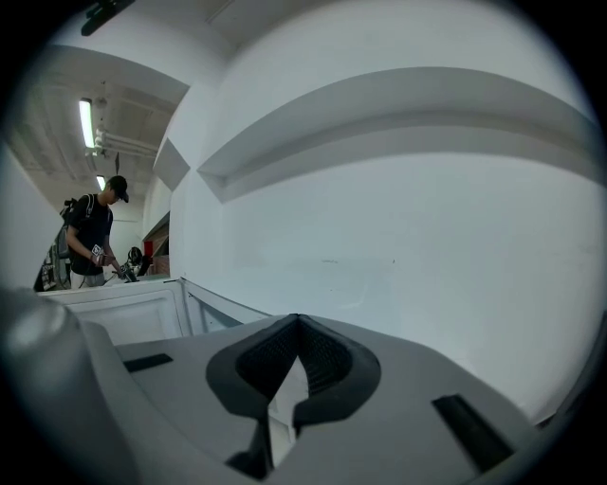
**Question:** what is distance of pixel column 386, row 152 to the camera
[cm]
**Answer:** 33.1 centimeters

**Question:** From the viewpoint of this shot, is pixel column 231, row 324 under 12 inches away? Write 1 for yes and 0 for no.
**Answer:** 0

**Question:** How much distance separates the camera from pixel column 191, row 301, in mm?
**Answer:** 293 millimeters

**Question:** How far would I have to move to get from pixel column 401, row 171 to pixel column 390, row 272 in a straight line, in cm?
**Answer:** 26.9 centimeters

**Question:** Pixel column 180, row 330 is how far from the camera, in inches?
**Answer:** 10.2 inches

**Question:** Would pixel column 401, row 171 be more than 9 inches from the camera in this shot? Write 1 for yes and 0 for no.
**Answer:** 1

